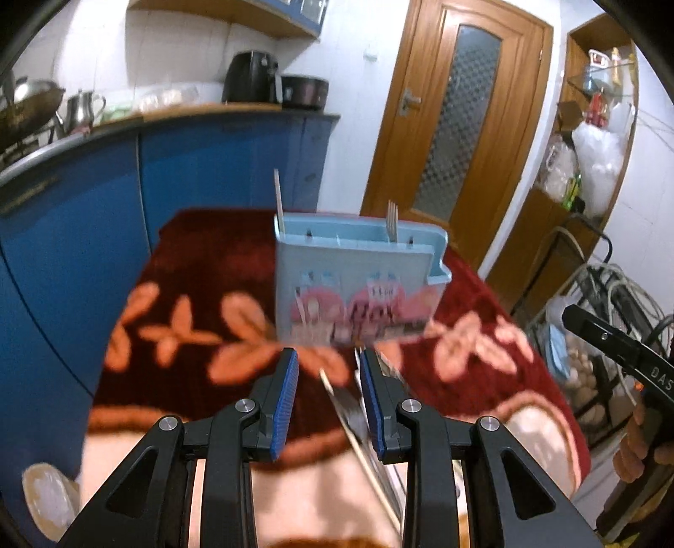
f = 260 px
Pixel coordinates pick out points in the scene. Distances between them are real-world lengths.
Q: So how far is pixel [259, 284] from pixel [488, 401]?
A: 31.6cm
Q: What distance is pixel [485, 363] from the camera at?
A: 28.4cm
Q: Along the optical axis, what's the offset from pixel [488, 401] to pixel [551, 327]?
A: 22.6cm
